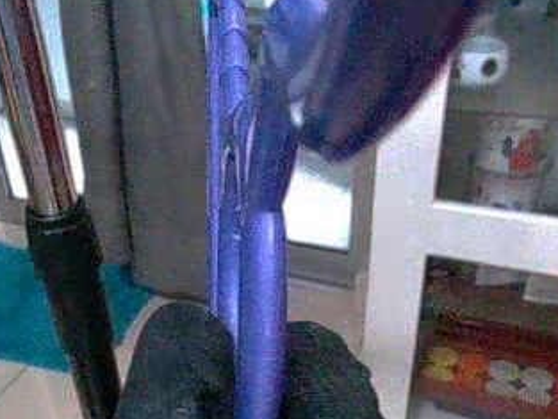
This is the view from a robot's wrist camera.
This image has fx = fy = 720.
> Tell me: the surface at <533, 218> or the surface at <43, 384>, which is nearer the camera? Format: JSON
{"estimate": "surface at <533, 218>"}
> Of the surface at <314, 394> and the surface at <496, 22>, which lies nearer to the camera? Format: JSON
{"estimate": "surface at <314, 394>"}
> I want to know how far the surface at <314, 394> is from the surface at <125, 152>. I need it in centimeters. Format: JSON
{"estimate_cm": 111.3}
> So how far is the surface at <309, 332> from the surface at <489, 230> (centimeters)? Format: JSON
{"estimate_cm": 68.9}
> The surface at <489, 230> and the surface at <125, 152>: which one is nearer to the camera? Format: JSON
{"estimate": "surface at <489, 230>"}
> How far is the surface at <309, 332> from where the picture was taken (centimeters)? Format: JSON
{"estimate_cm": 8.8}
